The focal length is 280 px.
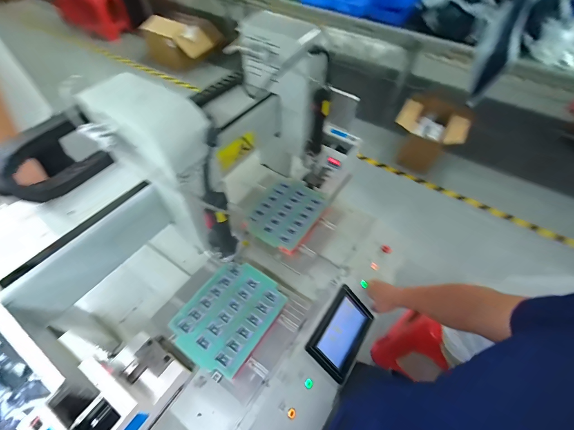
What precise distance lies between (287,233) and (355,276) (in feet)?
0.758

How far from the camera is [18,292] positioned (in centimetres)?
38.9

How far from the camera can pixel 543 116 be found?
206.9 centimetres

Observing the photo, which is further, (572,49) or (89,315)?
(572,49)

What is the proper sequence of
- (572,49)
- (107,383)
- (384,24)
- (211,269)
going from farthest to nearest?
(384,24), (572,49), (211,269), (107,383)

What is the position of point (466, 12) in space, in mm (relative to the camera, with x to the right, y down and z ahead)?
(1040, -1170, 1646)

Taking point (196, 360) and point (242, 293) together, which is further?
point (242, 293)

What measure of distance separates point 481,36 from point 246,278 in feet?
6.347

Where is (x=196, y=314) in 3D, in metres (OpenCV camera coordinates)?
(-0.198, 0.218, 0.623)

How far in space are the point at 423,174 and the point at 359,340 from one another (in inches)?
70.34

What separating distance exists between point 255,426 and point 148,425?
0.664ft

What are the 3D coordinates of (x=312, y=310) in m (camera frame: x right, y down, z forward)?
(0.066, 0.246, 0.730)

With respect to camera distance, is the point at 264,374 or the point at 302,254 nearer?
the point at 264,374

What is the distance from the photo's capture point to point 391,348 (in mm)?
1235

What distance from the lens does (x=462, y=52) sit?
5.874 ft

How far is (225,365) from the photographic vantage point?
56.4 centimetres

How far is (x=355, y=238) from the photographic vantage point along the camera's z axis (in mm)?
826

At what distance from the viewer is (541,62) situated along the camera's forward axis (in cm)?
139.3

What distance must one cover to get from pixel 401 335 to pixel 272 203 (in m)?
0.847

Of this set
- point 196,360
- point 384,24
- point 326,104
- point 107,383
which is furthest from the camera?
point 384,24

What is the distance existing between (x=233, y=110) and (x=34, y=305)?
514 millimetres

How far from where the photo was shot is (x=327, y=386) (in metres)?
0.693

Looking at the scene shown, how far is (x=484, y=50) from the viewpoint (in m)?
1.722
